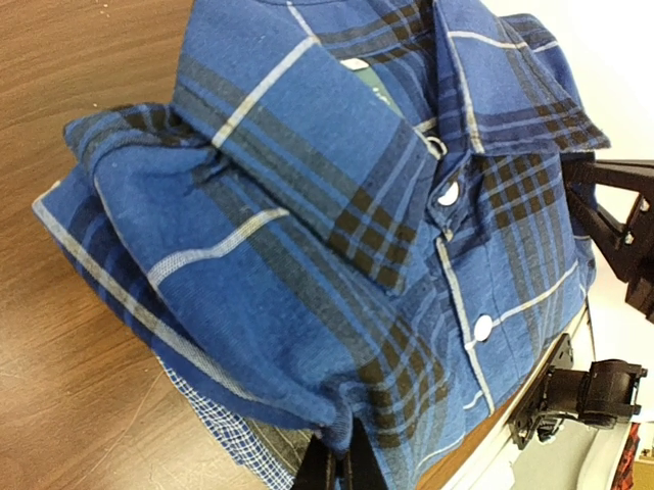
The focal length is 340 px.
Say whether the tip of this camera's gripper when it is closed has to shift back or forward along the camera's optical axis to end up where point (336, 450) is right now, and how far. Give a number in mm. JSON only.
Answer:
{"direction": "back", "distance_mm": 20}

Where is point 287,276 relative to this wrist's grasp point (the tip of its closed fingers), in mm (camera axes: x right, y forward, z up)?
(-15, 5, 47)

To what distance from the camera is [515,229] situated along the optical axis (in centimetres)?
15.0

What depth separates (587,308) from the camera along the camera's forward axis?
20.98 inches

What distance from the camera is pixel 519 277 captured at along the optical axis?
0.152 metres

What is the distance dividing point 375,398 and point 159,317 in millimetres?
68

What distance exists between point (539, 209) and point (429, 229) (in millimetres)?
65

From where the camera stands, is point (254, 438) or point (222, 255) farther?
point (254, 438)

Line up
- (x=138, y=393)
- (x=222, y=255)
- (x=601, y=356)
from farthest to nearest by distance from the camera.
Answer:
(x=601, y=356), (x=138, y=393), (x=222, y=255)

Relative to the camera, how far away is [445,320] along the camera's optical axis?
14.6cm

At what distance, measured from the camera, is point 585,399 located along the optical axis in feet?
1.088

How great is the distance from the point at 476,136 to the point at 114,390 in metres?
0.251

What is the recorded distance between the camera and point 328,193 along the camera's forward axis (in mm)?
114

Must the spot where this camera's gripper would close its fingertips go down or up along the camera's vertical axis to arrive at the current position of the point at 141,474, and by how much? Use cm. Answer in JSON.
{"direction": "down", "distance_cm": 9.7}

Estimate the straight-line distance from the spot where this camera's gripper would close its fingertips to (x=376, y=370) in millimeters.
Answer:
23

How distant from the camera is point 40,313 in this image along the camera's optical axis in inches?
6.27

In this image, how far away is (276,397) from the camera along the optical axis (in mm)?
84

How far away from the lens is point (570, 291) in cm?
16.4

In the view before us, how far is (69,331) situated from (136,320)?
132mm

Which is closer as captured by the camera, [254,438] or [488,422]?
[254,438]

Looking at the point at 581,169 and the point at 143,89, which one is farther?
the point at 143,89

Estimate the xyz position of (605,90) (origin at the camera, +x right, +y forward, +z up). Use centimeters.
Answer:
(38.0, 34.2, 23.2)

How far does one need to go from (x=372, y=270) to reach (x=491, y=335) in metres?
0.079

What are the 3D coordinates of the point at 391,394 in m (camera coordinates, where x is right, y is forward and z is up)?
(0.016, 0.093, -0.040)

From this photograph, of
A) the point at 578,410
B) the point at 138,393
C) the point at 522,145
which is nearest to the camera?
the point at 522,145

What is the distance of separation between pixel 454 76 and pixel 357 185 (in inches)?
2.98

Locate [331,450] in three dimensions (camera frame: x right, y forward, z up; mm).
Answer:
(-1, 73, -47)
